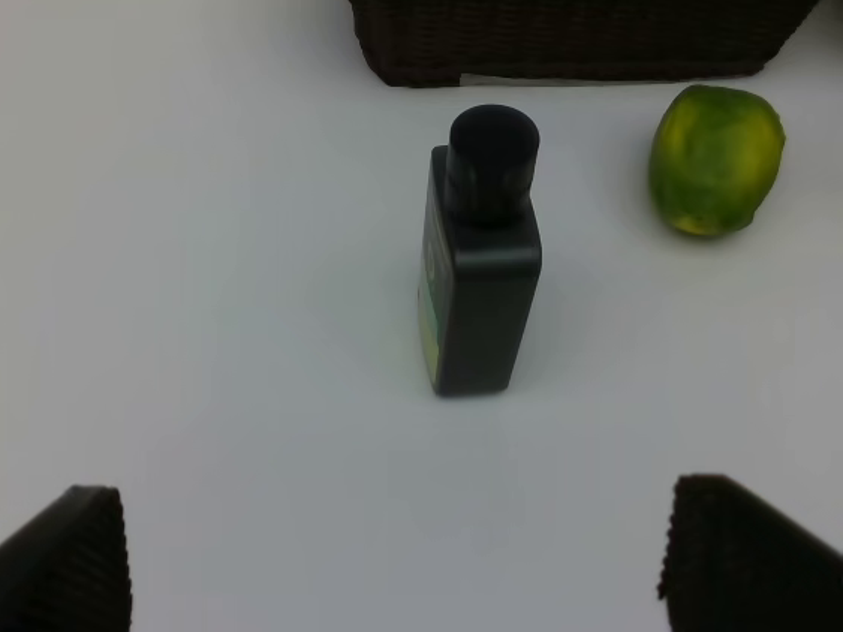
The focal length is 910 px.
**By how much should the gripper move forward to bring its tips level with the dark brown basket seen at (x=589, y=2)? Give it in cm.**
39.1 centimeters along the approach axis.

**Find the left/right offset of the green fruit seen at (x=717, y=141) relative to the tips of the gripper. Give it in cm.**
Maybe 16.3 centimeters to the right.

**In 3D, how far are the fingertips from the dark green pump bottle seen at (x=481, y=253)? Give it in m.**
About 0.217 meters straight-line.

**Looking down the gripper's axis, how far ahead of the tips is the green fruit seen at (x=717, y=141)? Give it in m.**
0.325 meters from the fingertips.

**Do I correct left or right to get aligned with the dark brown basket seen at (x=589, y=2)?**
Hmm, right.

